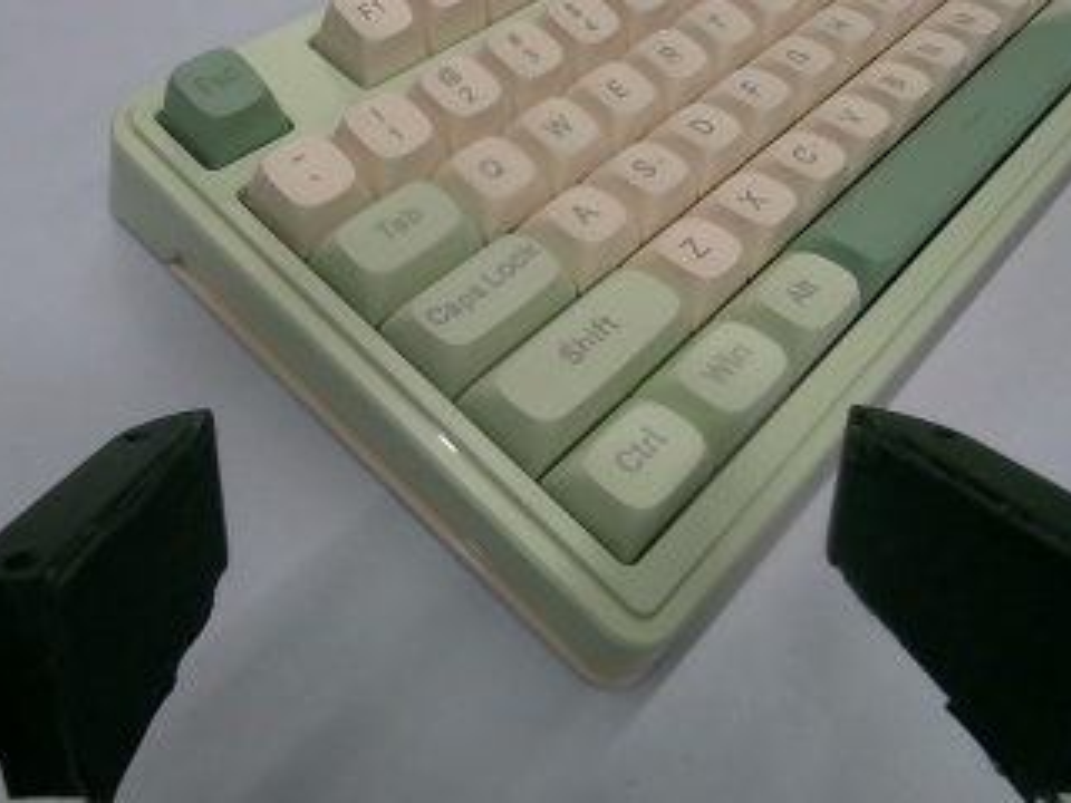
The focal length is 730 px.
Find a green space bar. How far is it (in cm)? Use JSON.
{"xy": [871, 229], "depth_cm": 13.8}
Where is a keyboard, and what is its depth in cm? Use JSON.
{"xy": [587, 232], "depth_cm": 13.0}
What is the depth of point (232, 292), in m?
0.137
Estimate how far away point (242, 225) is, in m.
0.131
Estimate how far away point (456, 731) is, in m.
0.113
